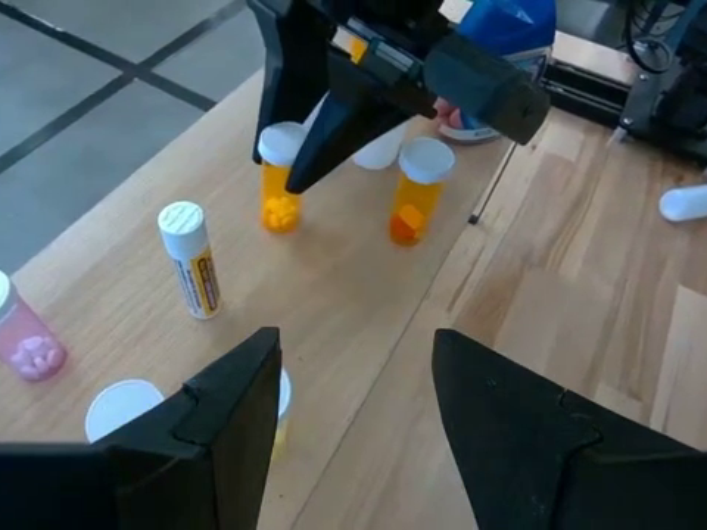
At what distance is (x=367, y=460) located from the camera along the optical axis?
0.354 meters

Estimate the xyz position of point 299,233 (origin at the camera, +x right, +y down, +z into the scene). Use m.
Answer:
(-0.032, -0.019, 0.282)

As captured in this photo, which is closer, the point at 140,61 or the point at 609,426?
the point at 609,426

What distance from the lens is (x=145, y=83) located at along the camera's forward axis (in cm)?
194.8

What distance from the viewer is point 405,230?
0.278m

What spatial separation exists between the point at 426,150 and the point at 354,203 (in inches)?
2.71

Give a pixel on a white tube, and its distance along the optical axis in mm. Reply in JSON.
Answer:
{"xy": [190, 261], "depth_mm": 200}

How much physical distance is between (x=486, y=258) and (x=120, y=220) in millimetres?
337

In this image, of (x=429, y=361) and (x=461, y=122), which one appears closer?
(x=461, y=122)

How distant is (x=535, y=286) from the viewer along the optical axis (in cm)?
46.2

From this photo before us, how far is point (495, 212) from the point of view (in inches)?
20.19

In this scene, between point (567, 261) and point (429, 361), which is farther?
point (567, 261)

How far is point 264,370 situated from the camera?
0.082 metres

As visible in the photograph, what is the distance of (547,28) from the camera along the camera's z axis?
0.287 metres

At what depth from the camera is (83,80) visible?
192.2 cm

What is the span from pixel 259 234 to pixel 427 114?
0.115 m

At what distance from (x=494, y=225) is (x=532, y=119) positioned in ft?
0.931

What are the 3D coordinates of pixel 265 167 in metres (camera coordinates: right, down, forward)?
(-0.046, -0.051, 0.245)
